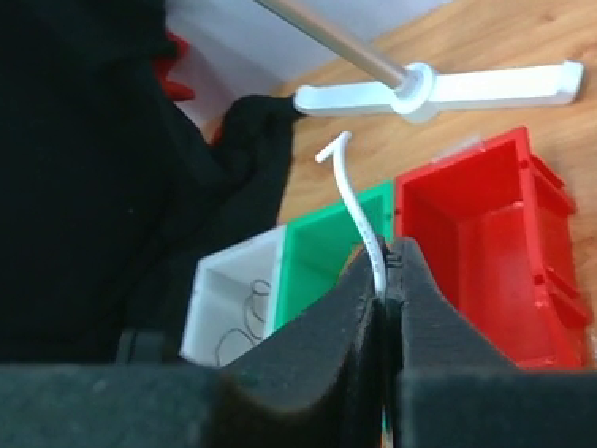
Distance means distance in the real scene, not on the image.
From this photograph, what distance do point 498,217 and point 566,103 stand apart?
11.4 centimetres

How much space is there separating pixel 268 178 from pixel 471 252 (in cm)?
31.3

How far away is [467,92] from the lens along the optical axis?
60.7 cm

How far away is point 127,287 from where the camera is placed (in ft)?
2.744

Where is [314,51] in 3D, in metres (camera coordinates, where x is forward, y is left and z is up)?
(0.830, -0.021, 0.212)

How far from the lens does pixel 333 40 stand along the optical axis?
59.0 centimetres

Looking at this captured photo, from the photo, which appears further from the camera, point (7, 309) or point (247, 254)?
point (7, 309)

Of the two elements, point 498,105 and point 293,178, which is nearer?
point 498,105

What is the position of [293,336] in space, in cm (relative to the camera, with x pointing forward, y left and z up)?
(9.2, 0.0, -1.5)

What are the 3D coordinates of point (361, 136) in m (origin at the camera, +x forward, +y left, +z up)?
(0.729, -0.070, 0.094)

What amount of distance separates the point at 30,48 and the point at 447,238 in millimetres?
463

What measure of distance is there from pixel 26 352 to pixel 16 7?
0.336 m

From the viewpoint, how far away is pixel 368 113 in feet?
2.414

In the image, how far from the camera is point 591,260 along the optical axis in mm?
470

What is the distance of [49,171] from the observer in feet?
2.441

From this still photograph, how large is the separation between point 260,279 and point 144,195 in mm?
214

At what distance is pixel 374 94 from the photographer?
70.9cm

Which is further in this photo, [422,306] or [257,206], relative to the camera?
[257,206]

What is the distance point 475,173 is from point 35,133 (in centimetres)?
45.7

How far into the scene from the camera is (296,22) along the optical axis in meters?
0.569

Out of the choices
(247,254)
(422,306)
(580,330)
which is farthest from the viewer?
(247,254)

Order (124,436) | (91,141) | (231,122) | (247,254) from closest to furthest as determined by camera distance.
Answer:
(124,436) → (247,254) → (91,141) → (231,122)

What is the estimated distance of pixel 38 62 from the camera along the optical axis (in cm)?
73.2
